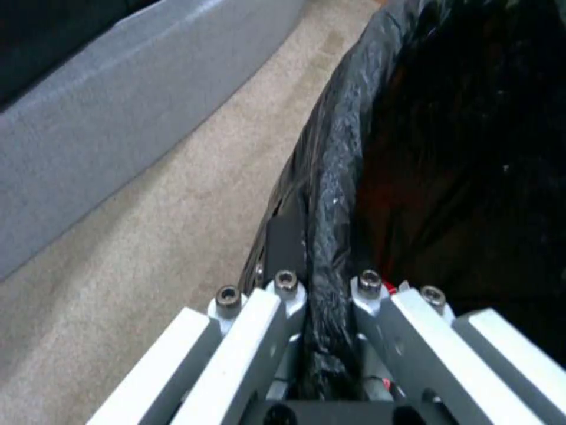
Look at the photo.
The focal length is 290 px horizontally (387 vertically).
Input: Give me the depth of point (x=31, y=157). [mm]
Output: 343 mm.
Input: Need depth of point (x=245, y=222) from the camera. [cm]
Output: 48.2 cm.
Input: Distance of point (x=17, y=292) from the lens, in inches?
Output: 15.4 in.
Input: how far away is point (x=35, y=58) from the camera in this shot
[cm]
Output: 31.0 cm.
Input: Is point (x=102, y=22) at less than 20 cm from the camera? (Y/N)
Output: N.
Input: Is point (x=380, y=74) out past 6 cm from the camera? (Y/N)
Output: Y.
